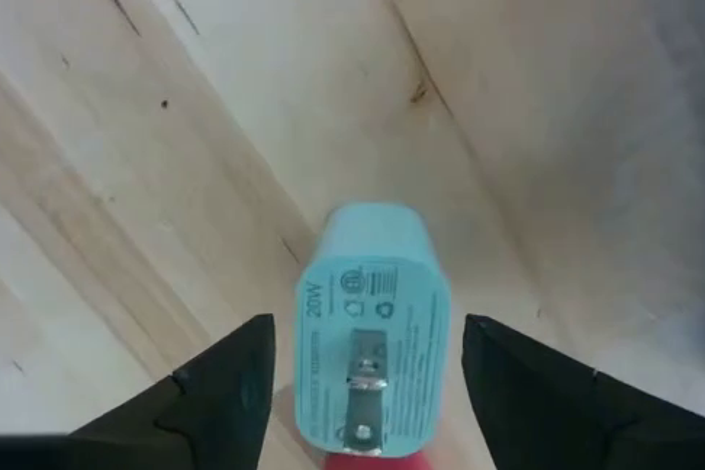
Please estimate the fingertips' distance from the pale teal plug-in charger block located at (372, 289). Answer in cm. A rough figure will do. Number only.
3
